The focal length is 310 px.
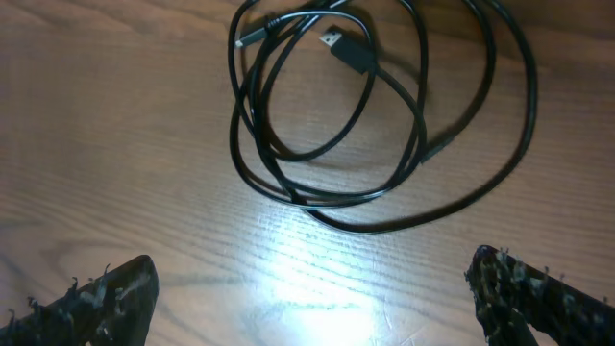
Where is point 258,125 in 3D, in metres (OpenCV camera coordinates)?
(-0.034, -0.033, 0.224)

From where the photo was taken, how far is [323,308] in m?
0.24

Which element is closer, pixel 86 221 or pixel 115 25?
pixel 115 25

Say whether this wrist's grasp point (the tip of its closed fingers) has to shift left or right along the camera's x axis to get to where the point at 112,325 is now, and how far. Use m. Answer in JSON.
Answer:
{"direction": "left", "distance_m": 0.049}

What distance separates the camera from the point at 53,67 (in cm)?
27.3

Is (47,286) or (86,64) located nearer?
(86,64)

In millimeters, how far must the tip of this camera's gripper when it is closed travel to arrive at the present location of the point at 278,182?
140

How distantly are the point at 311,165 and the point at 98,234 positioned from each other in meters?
0.21

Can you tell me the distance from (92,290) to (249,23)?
0.20 m

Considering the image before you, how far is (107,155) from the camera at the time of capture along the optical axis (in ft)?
0.89

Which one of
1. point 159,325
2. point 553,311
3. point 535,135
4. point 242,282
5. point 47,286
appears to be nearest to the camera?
point 553,311

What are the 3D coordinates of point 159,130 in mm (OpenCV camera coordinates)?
(-119, -34, 255)

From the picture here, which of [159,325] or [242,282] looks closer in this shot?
[242,282]

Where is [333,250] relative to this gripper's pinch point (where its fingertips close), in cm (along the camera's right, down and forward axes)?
(2.2, 2.3, 13.6)

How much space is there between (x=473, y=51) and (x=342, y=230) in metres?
0.14

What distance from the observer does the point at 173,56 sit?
0.24 metres

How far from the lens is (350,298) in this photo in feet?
0.76

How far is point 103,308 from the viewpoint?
73 millimetres

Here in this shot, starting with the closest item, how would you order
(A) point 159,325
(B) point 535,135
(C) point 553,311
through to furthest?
(C) point 553,311 → (B) point 535,135 → (A) point 159,325

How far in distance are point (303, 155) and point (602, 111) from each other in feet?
0.59

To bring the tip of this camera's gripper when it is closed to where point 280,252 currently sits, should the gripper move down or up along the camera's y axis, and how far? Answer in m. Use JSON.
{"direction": "down", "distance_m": 0.028}

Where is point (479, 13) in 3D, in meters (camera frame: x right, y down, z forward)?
(0.105, -0.094, 0.184)

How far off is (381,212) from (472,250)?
0.06m

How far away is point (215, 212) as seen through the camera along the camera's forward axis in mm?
251

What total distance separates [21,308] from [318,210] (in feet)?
1.13

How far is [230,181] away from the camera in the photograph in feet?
0.80

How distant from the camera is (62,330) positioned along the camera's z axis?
0.06 metres
